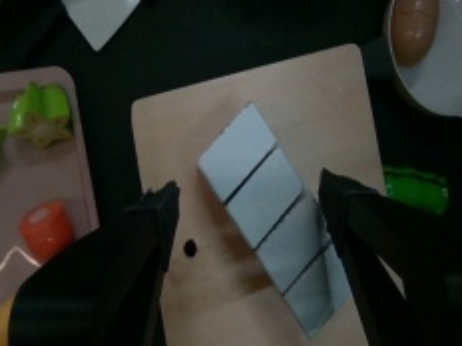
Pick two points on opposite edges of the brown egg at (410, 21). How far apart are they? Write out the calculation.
Physical size ≈ 3.9 cm
Opposite edges: (393, 19), (436, 26)
Apparent size = sqrt((436 - 393)^2 + (26 - 19)^2) = 44 px
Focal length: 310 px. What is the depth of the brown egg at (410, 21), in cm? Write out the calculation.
Distance from the camera = focal length * physical size / apparent size = 310 * 3.9 / 44 = 27.5 cm
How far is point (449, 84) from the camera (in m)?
0.331
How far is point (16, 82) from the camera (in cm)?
28.1
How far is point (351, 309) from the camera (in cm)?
20.0
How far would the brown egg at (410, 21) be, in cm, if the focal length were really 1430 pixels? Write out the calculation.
Distance from the camera = focal length * physical size / apparent size = 1430 * 3.9 / 44 = 126.8 cm
